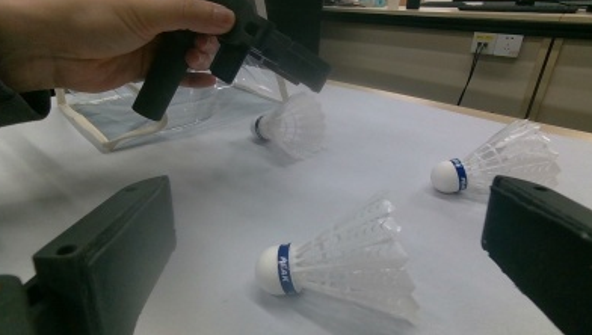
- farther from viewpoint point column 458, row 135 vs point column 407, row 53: Point column 407, row 53.
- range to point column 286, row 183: 28 cm.
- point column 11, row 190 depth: 27 cm.
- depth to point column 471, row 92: 139 cm.
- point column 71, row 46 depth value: 20 cm.
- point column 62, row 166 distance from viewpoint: 31 cm.
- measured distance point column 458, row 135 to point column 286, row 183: 22 cm.
